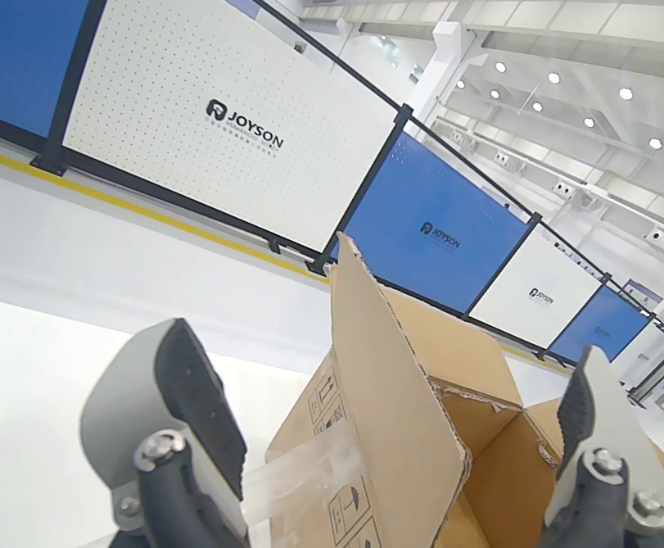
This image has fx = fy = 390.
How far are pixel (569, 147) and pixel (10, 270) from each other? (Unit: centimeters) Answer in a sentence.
Measured in 3D, the distance from pixel (569, 147) to pixel (10, 270) is 1041.3 centimeters.
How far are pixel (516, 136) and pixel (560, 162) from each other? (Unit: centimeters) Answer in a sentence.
Measured in 3D, the distance from pixel (516, 136) to pixel (560, 162) is 126.0 centimeters.
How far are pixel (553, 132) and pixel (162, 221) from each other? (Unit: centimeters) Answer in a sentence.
Measured in 3D, the distance from pixel (553, 132) to pixel (162, 221) is 967.1 centimeters.
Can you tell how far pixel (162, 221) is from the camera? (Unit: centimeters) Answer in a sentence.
Measured from the camera, pixel (162, 221) is 219.8 centimeters away.
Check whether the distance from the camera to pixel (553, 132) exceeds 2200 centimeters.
no
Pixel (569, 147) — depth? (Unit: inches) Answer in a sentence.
From the lens, pixel (569, 147) is about 349.5 inches away.
